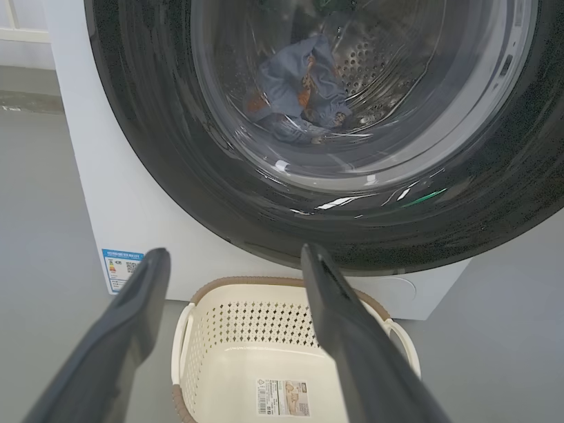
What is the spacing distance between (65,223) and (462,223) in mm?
650

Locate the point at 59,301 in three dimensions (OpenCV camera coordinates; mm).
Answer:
(-355, 147, 507)

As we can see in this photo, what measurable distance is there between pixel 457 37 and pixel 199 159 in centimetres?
29.1

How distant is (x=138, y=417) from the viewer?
1.385 ft

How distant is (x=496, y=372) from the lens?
1.883 feet

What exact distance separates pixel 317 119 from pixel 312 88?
40 mm

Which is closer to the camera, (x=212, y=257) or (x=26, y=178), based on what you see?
(x=212, y=257)

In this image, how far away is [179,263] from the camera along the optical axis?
19.34 inches

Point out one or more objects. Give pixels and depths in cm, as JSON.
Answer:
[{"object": "door", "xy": [136, 94], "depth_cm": 30.5}, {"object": "clothes", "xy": [298, 83], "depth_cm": 42.7}, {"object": "basket", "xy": [247, 322], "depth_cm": 51.9}]

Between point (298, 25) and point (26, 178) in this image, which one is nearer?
point (298, 25)

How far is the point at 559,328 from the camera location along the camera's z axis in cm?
67.3

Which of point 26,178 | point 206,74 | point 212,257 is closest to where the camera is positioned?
point 206,74

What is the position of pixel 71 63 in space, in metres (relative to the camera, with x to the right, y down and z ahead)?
(-0.207, -0.146, 0.302)

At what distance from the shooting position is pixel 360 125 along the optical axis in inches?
17.11

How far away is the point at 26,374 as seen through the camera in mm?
421

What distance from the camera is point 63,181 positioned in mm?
685

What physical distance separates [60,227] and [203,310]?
36.1cm

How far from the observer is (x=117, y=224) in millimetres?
433
